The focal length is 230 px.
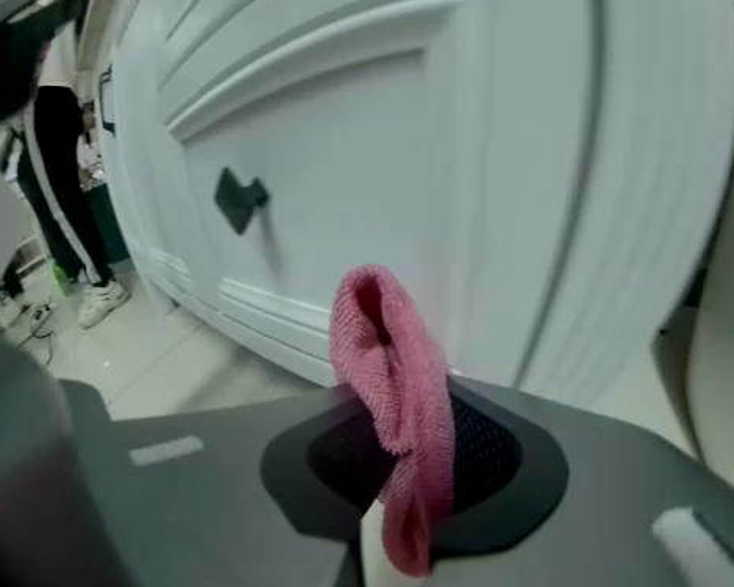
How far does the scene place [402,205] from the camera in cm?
9.0

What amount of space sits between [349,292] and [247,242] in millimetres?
112

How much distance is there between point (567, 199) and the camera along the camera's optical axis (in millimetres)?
53

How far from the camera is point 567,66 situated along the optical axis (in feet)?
0.10

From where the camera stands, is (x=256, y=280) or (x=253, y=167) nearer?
(x=253, y=167)

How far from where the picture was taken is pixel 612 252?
5.4cm

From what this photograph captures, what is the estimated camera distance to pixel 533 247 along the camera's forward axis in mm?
67

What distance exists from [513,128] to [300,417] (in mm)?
106

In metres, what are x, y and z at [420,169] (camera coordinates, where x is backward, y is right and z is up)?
(-0.076, 0.018, 0.045)

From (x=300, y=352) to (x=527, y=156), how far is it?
192mm

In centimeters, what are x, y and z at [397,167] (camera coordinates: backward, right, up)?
(-8.1, 1.0, 4.7)

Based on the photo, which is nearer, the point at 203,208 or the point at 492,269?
the point at 492,269

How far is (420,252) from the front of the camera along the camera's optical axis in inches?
3.82

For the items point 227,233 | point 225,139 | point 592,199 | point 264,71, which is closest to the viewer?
point 592,199

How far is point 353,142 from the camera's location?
8.3cm

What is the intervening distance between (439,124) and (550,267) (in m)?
0.06

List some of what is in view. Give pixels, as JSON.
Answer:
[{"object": "pink cloth", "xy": [399, 411]}]

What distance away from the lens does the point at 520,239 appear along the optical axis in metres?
0.07
